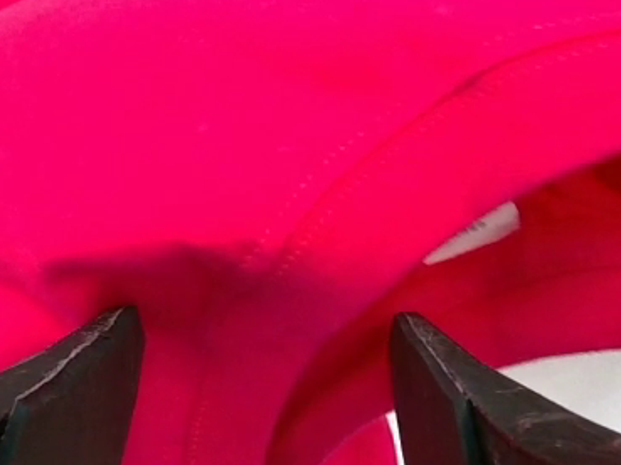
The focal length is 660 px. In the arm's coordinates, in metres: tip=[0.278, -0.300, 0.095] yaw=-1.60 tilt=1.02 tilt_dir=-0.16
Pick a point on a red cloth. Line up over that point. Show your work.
Red cloth: pixel (201, 83)
Where the gripper would land: (263, 324)
Offset right in the picture ≈ -0.015 m
Offset up in the picture ≈ 0.049 m
Picture right, in the arm's axes = (cos(yaw), sin(yaw)) = (cos(-1.60), sin(-1.60)) = (-0.029, -1.000)
Picture up, in the arm's axes = (-sin(yaw), cos(yaw)) = (1.000, -0.029)
Move = offset right × picture right + offset up × picture up = -0.015 × (-0.029, -1.000) + 0.049 × (1.000, -0.029) = (0.049, 0.014) m
Goal = tip + move = (0.278, -0.300) + (0.049, 0.014) = (0.327, -0.286) m
Length of the move = √(0.049² + 0.014²) = 0.051 m
Lined up before moving (within 0.02 m)? 0.051 ≥ 0.02, so no
